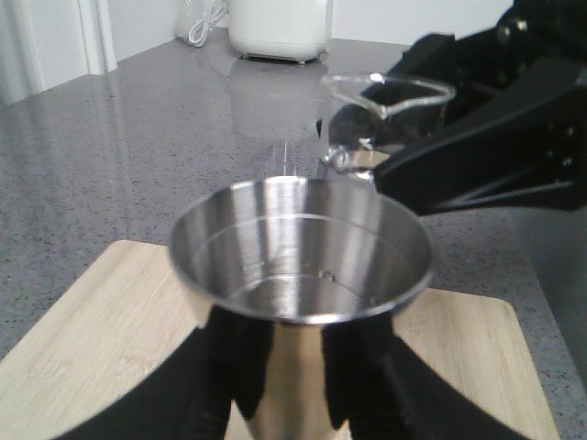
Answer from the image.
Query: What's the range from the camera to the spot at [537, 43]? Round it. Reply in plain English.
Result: It's about 19 centimetres away.
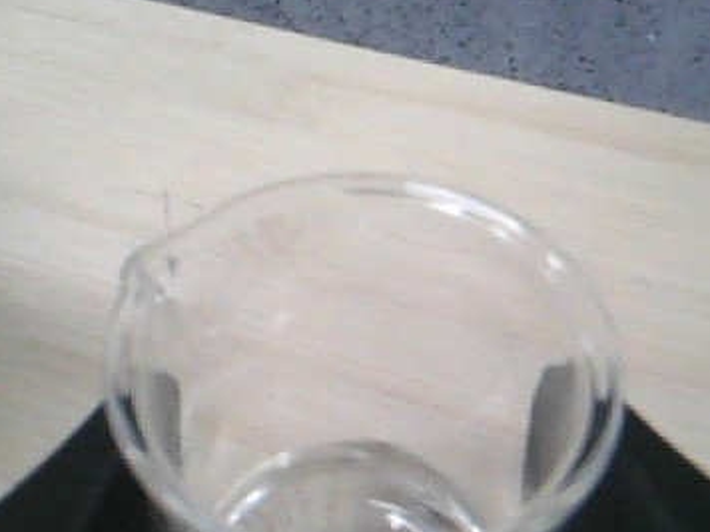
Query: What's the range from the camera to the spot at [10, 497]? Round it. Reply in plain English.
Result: It's about 9 centimetres away.
